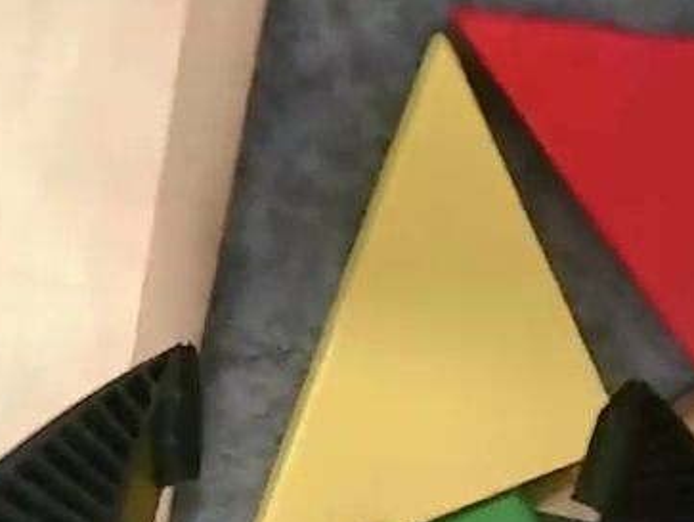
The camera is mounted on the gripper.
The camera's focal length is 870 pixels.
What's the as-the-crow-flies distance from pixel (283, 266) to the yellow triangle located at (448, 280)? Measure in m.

0.025 m

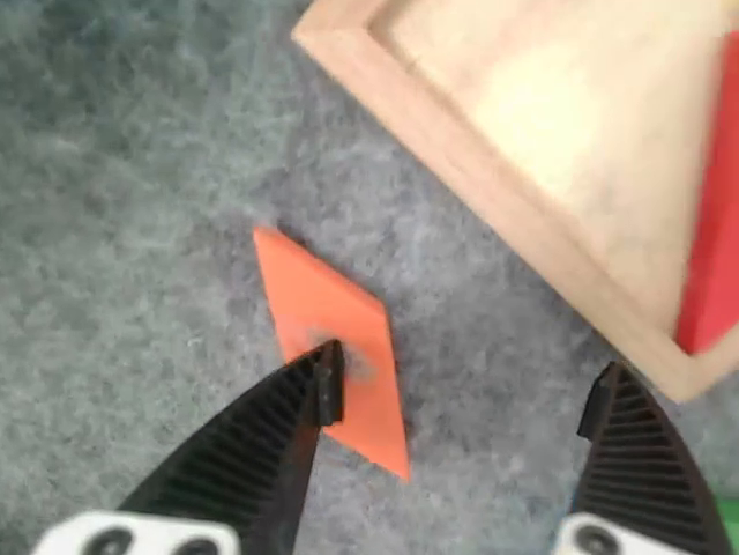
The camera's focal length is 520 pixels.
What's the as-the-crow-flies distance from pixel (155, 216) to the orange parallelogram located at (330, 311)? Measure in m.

0.045 m

